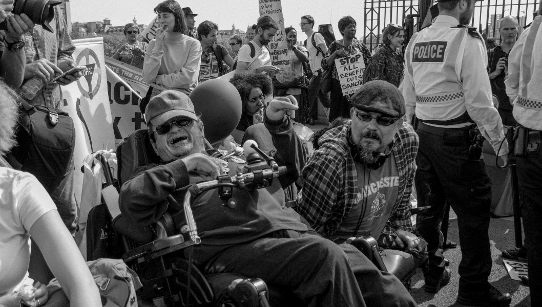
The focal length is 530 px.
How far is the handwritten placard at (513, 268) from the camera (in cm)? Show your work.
Endpoints: (504, 266), (527, 266)
Real span ≈ 18.9 cm
Span in the image = 527 − 504 = 23 px
Distance = focal length × real span / span in the image = 530 × 18.9 / 23 = 435.5 cm
